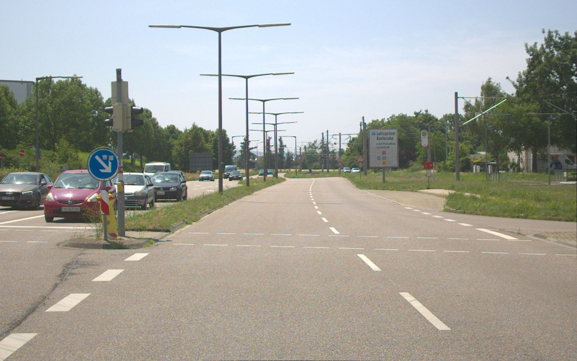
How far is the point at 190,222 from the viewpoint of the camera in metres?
28.2

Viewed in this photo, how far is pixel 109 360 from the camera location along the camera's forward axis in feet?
27.3

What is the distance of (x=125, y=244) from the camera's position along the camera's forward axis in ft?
65.6

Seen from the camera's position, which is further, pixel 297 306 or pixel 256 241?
pixel 256 241

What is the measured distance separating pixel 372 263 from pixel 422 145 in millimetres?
58053

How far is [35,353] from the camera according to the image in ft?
27.9

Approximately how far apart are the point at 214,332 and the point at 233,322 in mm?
647

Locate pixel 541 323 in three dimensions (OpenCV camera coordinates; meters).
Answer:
(2.57, 1.46, 10.35)

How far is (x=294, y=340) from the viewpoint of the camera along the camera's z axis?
9.26 metres

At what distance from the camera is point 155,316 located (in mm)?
10655

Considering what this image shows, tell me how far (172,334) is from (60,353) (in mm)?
1162

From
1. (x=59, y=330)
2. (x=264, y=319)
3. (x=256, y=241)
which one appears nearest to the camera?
(x=59, y=330)

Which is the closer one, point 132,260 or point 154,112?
point 132,260

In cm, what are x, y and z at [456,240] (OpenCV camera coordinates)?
(370, 138, 2251)

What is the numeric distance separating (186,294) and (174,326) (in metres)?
2.34

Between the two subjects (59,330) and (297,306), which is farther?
(297,306)

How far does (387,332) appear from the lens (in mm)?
9728

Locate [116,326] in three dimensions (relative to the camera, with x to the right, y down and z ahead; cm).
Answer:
(-165, 144, 995)

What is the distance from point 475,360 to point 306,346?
154cm

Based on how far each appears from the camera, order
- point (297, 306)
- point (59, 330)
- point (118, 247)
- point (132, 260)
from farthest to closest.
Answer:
point (118, 247) > point (132, 260) > point (297, 306) > point (59, 330)

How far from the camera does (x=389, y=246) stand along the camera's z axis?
67.7ft

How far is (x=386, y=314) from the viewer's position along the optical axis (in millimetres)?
10789

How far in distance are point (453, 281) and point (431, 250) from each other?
18.6 ft
